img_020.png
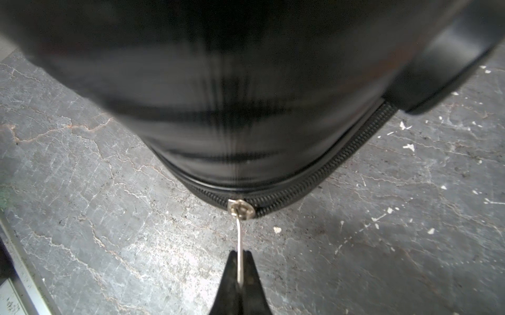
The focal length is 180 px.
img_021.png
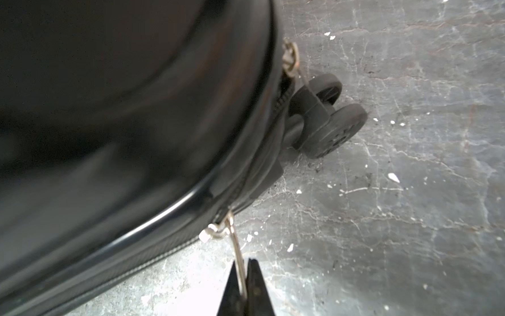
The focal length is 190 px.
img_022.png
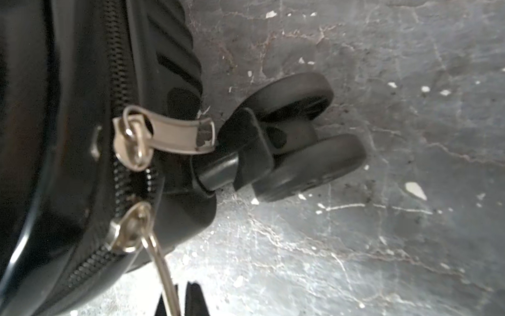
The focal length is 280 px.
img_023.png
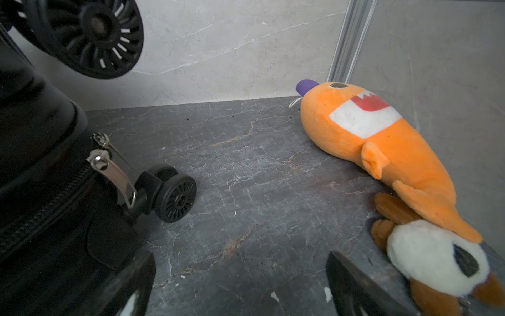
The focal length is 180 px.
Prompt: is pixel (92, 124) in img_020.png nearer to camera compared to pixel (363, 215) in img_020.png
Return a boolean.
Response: False

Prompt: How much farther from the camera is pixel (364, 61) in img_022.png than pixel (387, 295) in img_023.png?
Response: 10.4 cm.

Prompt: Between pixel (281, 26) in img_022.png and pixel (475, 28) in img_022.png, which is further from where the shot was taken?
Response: Pixel (281, 26) in img_022.png.

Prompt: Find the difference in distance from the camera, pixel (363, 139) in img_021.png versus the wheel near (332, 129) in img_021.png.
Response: 4.6 cm.

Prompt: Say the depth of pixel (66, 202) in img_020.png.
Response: 21.5 cm.

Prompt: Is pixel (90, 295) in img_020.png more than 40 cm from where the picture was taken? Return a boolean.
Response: False

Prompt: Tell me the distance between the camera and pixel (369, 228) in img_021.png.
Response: 15.6 cm.

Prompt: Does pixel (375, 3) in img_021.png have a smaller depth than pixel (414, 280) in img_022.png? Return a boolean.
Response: False

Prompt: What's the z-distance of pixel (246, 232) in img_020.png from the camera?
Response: 18.3 cm.

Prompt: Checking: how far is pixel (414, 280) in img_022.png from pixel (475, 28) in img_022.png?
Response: 11.4 cm.

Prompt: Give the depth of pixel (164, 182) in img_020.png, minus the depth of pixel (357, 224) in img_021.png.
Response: 5.1 cm.

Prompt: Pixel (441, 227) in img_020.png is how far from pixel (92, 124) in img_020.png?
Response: 42.0 cm.

